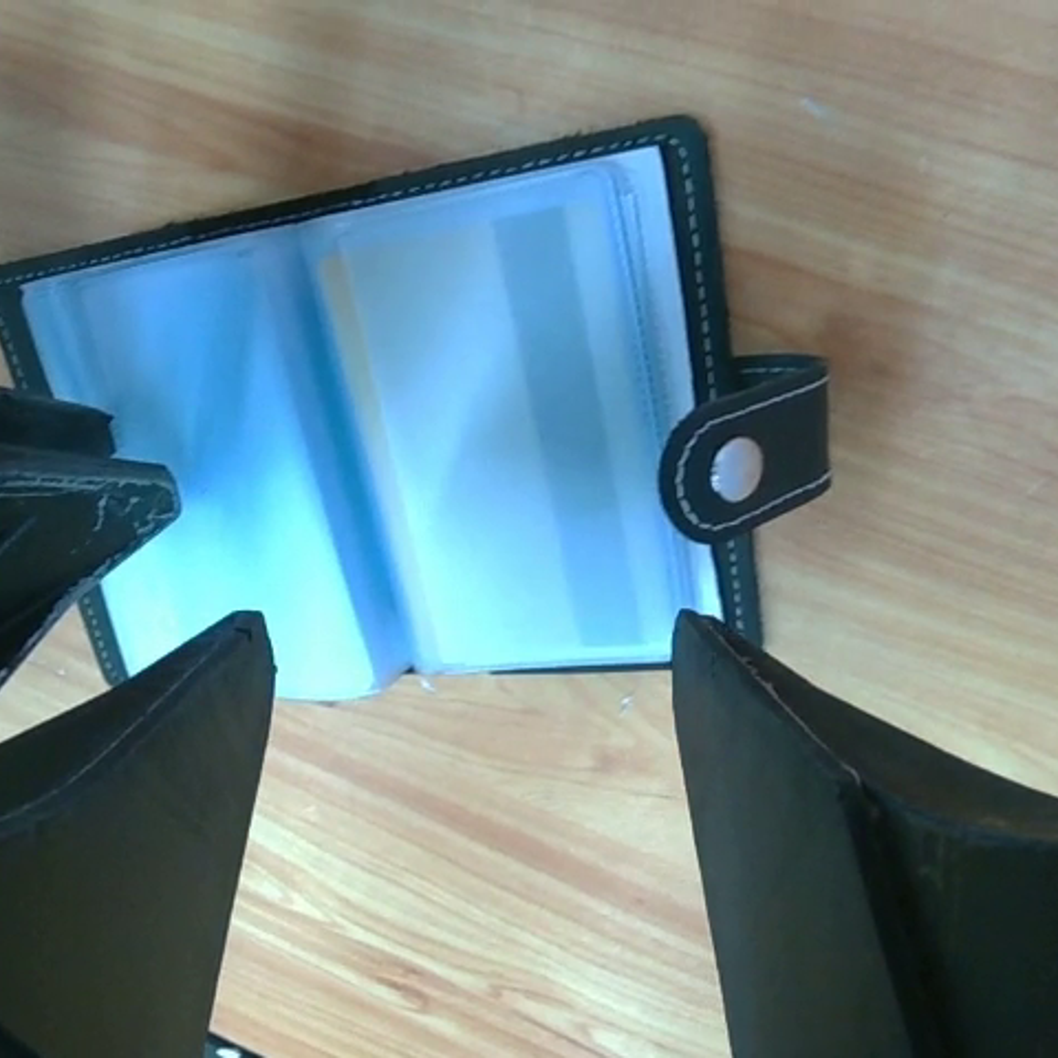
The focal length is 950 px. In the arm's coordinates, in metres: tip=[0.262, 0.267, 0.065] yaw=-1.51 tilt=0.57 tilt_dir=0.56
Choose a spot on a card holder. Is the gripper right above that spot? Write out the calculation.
Card holder: at (411, 362)
Going straight down, the gripper lands at: (506, 536)
Offset right in the image ≈ -0.018 m
Offset up in the image ≈ 0.034 m
Image right, in the arm's axes = (cos(yaw), sin(yaw)) = (cos(-1.51), sin(-1.51)) = (0.061, -0.998)
Image up, in the arm's axes = (-sin(yaw), cos(yaw)) = (0.998, 0.061)
Move = offset right * image right + offset up * image up = -0.018 * (0.061, -0.998) + 0.034 * (0.998, 0.061) = (0.033, 0.020) m
Target = tip + move = (0.262, 0.267) + (0.033, 0.020) = (0.295, 0.287) m
Distance to move = sqrt(0.033^2 + 0.020^2) = 0.039 m
Lined up (within 0.02 m)? 0.039 >= 0.02, so no
